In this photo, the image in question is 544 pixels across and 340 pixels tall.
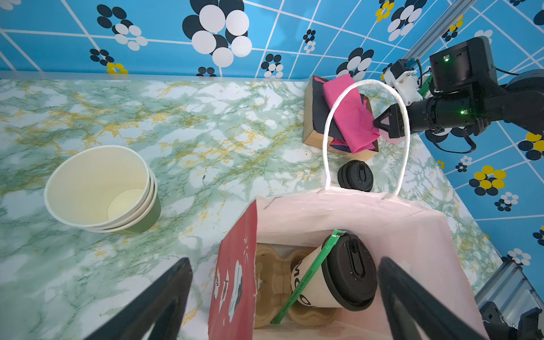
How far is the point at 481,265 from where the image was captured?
1.785 ft

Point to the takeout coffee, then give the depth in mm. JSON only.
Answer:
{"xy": [338, 273], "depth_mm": 233}

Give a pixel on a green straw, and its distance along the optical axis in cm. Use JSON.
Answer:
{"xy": [306, 276], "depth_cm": 25.1}

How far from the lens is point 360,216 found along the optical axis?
0.741ft

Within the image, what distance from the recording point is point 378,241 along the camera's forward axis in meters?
0.27

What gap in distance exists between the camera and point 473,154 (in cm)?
65.4

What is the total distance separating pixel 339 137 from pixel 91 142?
0.52 metres

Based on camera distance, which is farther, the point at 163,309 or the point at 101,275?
the point at 101,275

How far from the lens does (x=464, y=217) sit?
615 millimetres

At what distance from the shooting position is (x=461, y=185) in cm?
69.2

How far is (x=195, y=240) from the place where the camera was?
337mm

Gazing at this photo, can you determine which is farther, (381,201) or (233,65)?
(233,65)

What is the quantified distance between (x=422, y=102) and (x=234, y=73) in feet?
1.56

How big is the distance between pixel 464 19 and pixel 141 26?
0.94 metres

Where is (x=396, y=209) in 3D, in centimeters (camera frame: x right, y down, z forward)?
(12.1, 5.2, 20.5)

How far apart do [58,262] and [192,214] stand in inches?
6.90

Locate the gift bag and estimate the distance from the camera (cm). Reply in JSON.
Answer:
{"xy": [338, 211], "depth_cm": 21.0}

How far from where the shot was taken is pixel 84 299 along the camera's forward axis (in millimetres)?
262

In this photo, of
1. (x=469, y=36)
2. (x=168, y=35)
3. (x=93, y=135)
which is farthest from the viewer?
(x=469, y=36)

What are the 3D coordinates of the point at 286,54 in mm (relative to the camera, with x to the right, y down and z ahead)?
(8, -289, 572)
